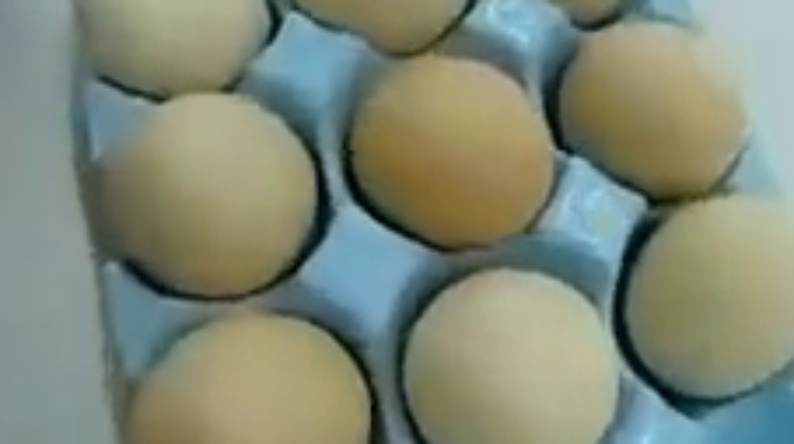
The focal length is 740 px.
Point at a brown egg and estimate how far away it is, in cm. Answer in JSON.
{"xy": [445, 138], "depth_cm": 13.3}
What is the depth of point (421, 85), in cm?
13.6
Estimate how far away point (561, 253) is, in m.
0.139
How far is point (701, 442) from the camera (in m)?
0.134
